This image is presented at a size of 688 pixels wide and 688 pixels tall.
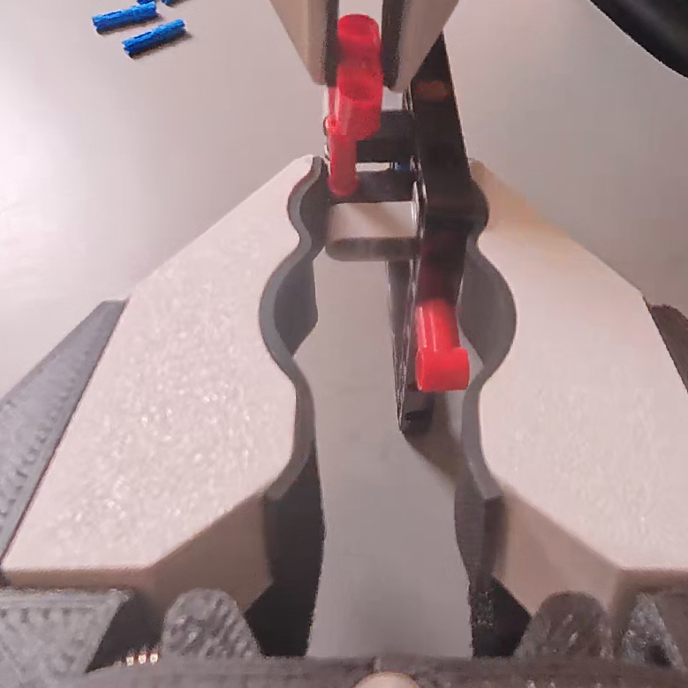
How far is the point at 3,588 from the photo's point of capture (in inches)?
2.72

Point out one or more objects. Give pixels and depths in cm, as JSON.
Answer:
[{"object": "red pin", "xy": [436, 348], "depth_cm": 12.1}, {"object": "red connector", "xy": [357, 82], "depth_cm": 10.7}, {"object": "small black lego assembly", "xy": [439, 192], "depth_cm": 11.1}]

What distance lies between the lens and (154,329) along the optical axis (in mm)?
93

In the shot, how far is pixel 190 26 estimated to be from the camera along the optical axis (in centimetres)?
25.9

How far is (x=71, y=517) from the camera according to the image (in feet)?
0.240

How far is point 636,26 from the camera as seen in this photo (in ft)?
0.833

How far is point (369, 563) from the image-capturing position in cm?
17.0

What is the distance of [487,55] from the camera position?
25.3 centimetres
